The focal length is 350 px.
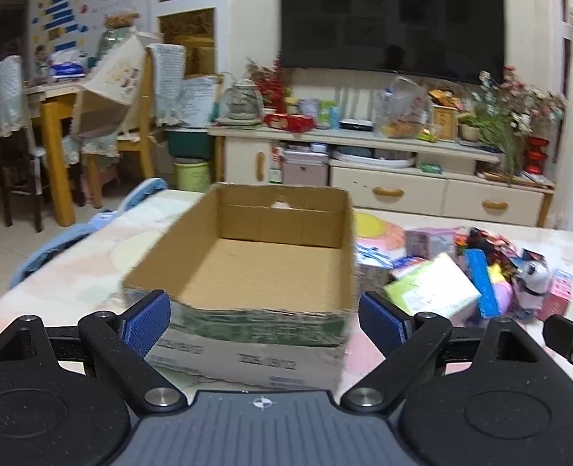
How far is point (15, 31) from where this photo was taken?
226.5 centimetres

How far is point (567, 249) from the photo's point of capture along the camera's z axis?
50.4cm

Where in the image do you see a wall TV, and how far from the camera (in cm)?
(391, 10), 136.0 cm

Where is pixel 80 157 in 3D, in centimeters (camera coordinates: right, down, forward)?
(-106.2, -38.2, 156.5)

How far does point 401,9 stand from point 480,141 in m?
0.72

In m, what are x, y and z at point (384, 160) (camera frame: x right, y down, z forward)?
(0.432, -0.311, 1.474)

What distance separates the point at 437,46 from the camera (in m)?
1.38

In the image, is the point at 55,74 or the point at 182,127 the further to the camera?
the point at 182,127

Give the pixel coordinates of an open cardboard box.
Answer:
(266, 262)

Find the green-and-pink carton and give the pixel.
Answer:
[431,292]

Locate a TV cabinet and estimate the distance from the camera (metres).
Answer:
[379, 177], 1.454 metres

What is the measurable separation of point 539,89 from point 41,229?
8.360ft

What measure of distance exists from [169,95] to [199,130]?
23.8cm

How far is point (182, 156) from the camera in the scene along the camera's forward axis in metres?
1.71

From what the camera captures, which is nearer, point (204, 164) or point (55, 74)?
point (55, 74)

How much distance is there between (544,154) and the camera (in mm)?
1358

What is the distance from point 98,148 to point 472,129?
179.0 cm

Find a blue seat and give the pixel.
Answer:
(53,246)

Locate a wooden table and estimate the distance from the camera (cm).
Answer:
(51, 139), 128.6 cm

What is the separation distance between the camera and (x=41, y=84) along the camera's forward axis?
1181mm

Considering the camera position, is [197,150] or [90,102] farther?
[197,150]

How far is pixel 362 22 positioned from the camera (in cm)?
142.0

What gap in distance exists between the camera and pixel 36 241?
1.34 metres
